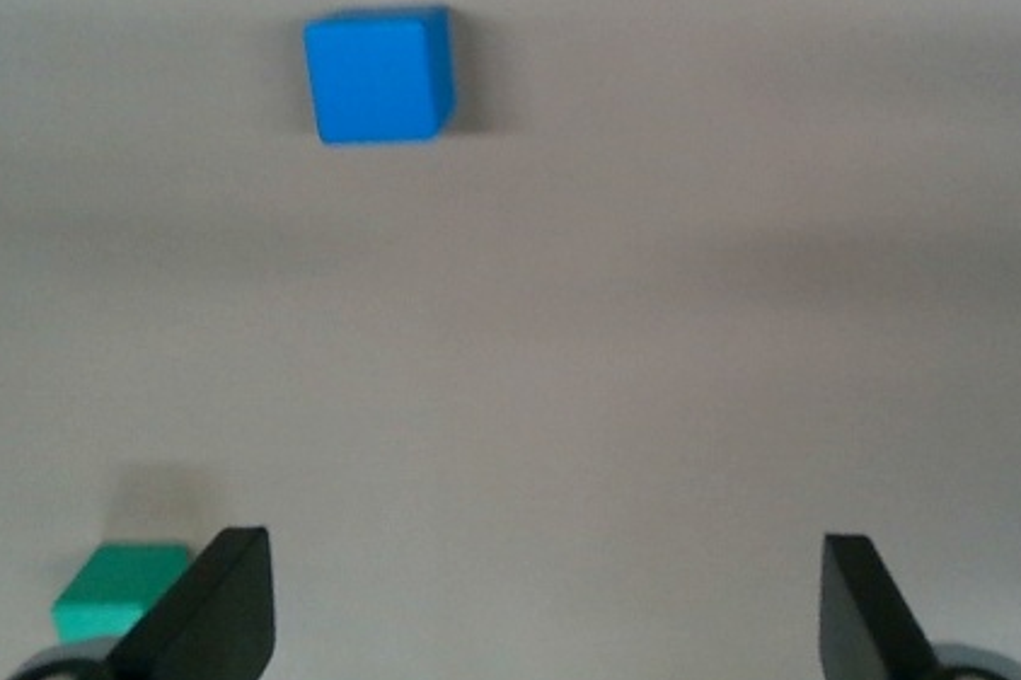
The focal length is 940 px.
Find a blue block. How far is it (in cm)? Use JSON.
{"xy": [378, 76], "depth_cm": 37.1}
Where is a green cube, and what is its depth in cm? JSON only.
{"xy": [127, 594], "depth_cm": 48.6}
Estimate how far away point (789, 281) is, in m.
0.459
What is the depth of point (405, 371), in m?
0.479
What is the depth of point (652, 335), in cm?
47.0
